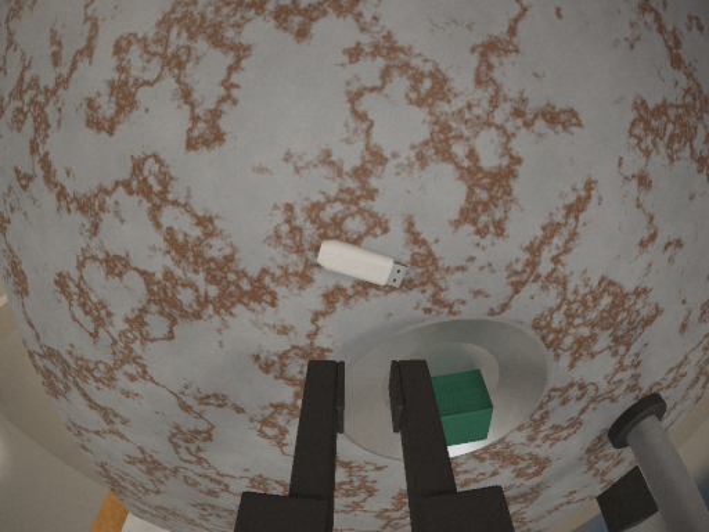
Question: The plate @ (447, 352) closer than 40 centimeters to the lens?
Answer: Yes.

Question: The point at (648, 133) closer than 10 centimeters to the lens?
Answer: No.

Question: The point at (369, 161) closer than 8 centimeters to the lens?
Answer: No.

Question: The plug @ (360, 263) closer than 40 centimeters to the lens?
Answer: Yes.

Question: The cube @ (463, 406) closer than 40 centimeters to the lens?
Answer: Yes.

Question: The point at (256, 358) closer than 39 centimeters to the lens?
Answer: Yes.

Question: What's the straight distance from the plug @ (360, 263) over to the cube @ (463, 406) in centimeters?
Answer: ~11.8 centimeters.

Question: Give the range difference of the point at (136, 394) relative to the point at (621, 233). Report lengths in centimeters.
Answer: ~9.4 centimeters.

